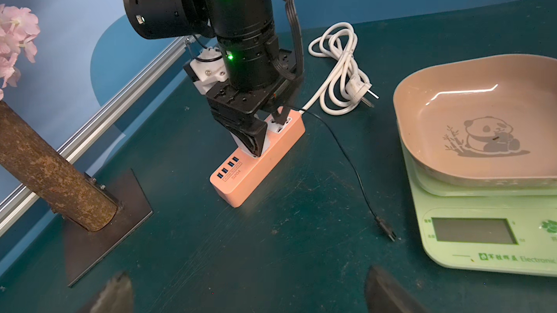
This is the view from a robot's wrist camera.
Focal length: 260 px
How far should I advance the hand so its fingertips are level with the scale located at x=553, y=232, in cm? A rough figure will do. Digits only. 8
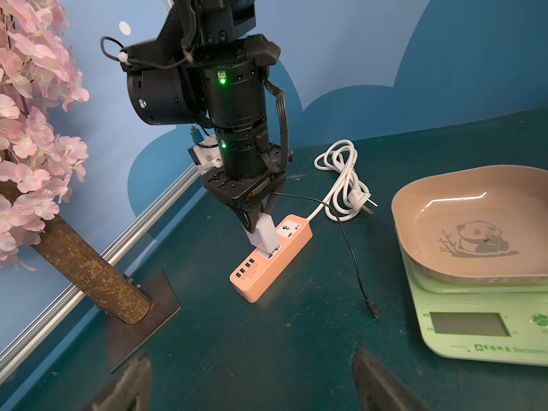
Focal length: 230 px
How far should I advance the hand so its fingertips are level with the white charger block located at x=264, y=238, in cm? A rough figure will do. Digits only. 23
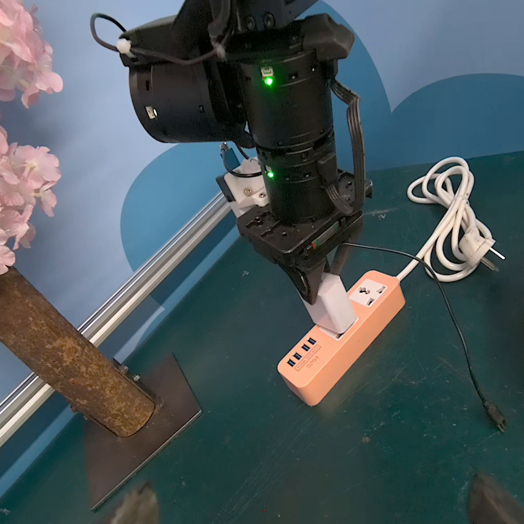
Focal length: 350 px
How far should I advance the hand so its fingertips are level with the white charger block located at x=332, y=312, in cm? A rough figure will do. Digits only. 23
